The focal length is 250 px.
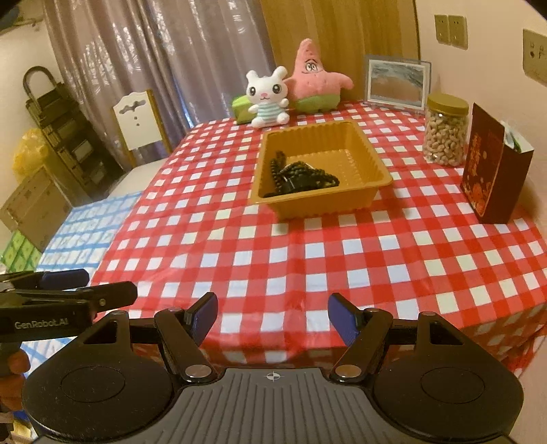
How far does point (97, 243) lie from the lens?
3.229 ft

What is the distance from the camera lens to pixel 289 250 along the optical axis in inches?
14.63

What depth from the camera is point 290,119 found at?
0.735 meters

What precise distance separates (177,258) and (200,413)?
0.393 m

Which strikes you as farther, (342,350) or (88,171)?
(88,171)

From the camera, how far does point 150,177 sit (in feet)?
4.667

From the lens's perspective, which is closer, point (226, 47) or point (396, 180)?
point (396, 180)

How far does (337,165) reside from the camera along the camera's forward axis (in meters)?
0.504

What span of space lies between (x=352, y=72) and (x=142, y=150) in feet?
5.876

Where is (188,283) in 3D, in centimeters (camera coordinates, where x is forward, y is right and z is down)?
(36.4, -12.6, 7.0)

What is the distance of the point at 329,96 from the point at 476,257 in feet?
2.005

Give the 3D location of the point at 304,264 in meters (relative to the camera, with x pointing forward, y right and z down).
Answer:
(0.347, 0.043, 0.039)

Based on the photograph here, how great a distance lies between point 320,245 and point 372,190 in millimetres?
115

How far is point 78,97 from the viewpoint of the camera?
1521mm

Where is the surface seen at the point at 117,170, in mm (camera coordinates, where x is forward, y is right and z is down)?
(2080, -1509, -636)

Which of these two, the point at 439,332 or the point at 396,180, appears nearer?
the point at 439,332

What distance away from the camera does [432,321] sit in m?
0.074

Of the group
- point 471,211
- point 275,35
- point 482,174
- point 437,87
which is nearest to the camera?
point 482,174

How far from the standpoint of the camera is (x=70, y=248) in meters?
1.021

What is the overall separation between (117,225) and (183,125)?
102.1 centimetres

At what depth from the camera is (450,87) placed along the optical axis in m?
0.499

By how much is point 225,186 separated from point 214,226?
0.129m

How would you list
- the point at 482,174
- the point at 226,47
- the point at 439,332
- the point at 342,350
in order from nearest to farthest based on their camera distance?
the point at 439,332 < the point at 342,350 < the point at 482,174 < the point at 226,47
